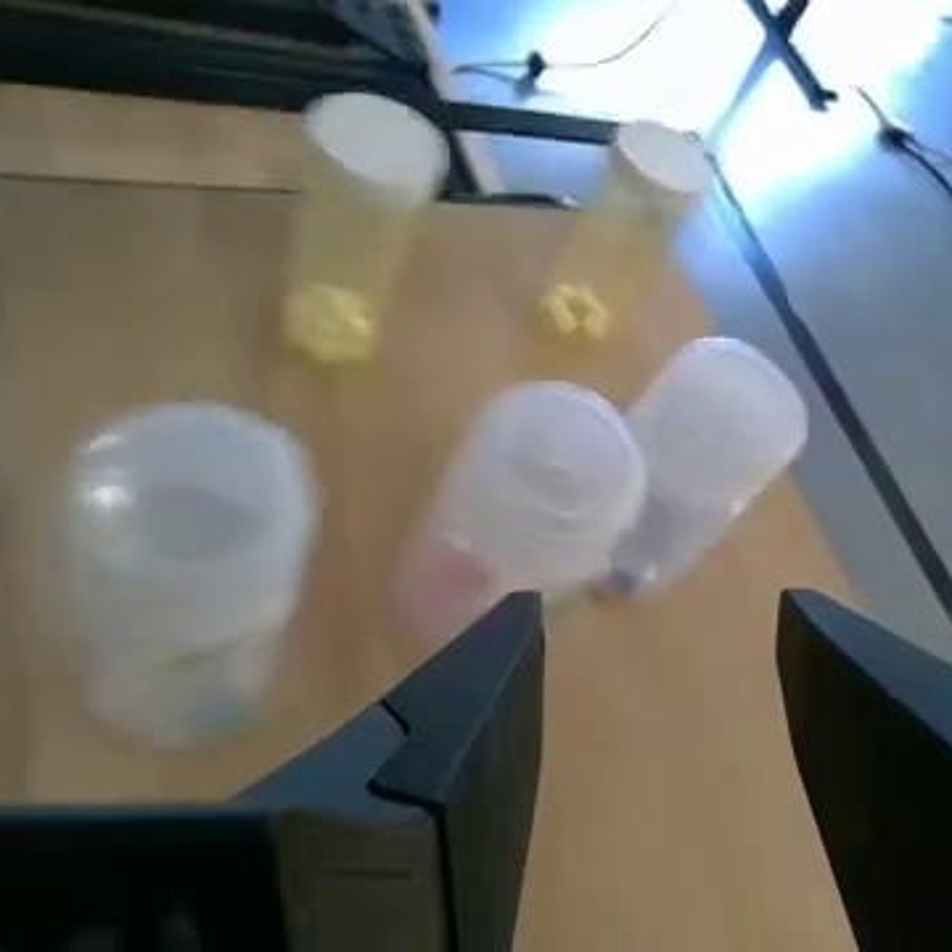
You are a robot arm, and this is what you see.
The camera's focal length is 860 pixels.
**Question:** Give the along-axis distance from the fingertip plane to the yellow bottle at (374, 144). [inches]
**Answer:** 3.4

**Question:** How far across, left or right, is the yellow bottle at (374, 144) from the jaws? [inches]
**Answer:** 2.1 to the left

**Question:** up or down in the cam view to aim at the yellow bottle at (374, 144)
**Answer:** up

